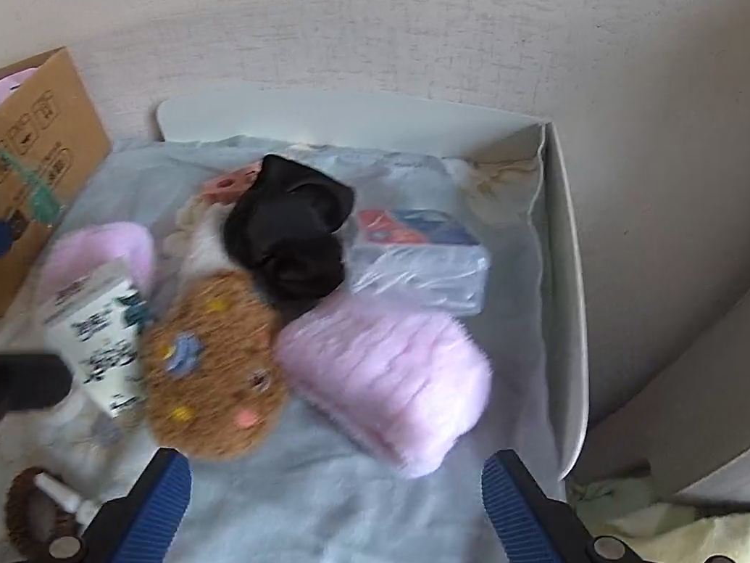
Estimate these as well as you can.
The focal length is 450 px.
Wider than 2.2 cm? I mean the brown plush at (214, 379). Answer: Yes.
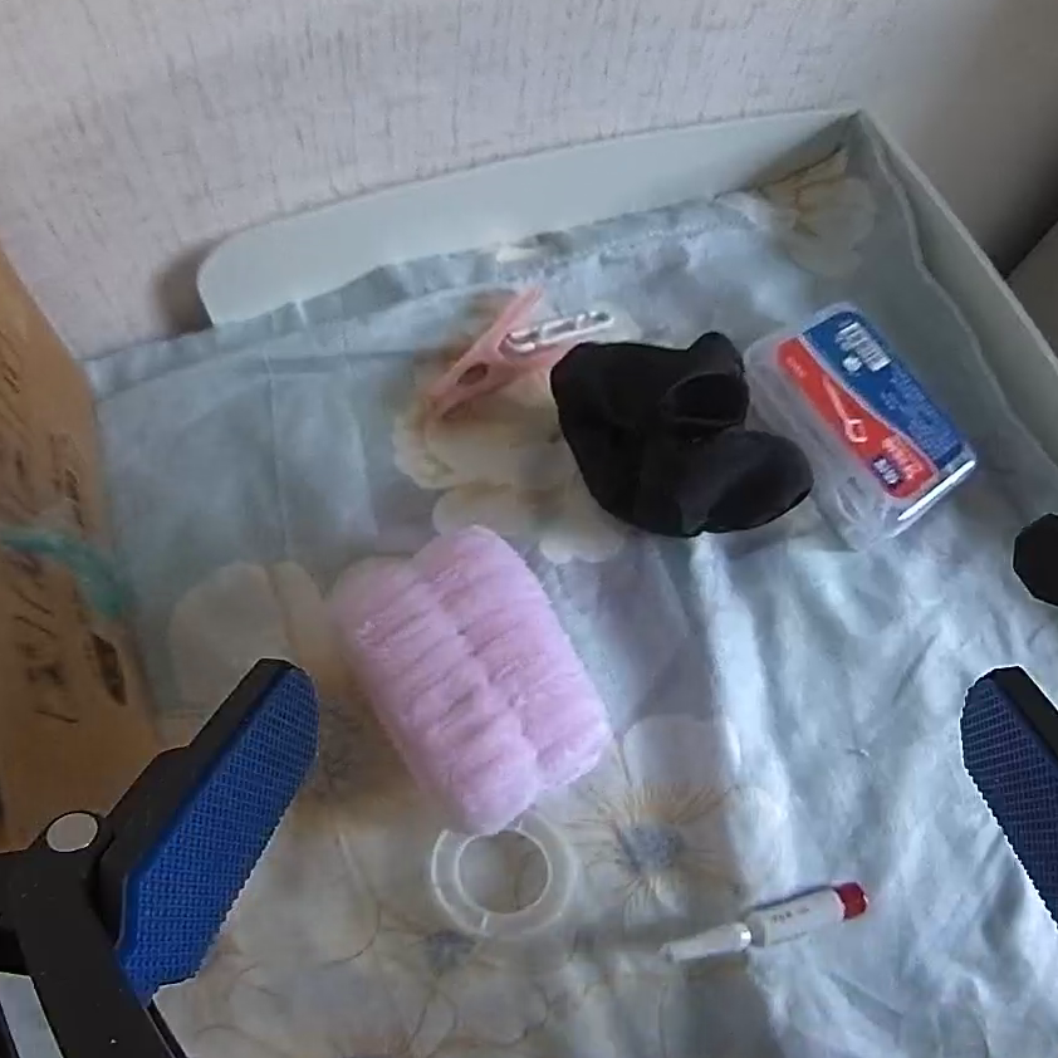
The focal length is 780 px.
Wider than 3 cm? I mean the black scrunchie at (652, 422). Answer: Yes.
